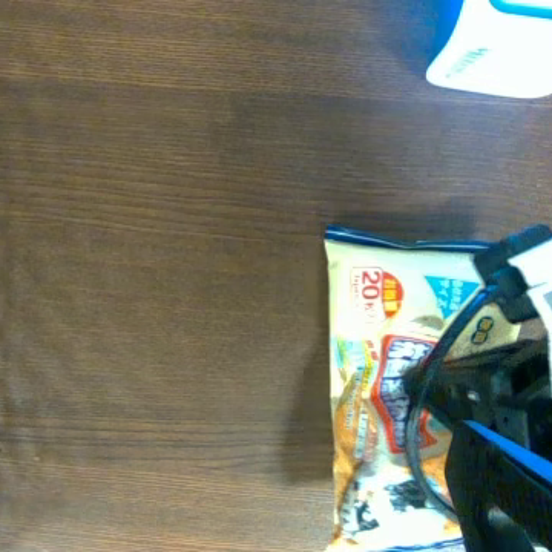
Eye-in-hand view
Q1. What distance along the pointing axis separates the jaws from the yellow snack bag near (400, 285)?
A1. 0.220 meters

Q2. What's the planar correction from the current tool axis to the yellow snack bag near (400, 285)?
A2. 0.126 meters right, then 0.076 meters down

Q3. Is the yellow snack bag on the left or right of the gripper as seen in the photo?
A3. Right

